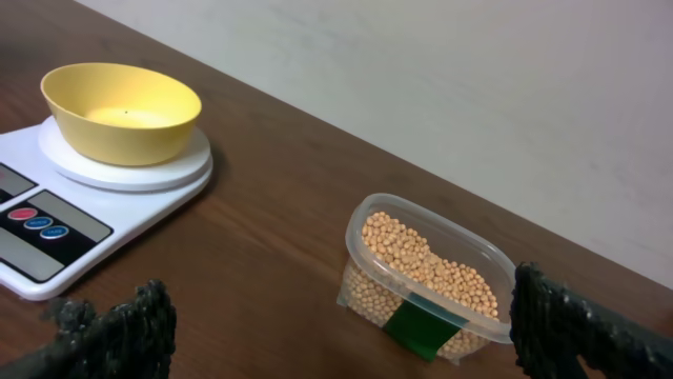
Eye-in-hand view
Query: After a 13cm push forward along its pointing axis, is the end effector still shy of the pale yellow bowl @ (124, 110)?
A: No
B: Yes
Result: B: Yes
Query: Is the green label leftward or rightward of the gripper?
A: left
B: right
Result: B: right
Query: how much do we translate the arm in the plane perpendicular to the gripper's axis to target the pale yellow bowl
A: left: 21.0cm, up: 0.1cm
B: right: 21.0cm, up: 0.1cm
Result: A: left: 21.0cm, up: 0.1cm
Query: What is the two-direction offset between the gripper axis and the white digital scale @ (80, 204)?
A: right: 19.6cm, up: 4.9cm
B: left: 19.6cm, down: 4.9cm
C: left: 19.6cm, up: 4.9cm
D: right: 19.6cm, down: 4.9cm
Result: B: left: 19.6cm, down: 4.9cm
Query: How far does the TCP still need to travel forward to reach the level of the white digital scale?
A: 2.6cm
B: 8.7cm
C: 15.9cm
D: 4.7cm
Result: C: 15.9cm
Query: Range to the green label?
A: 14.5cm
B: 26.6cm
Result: B: 26.6cm
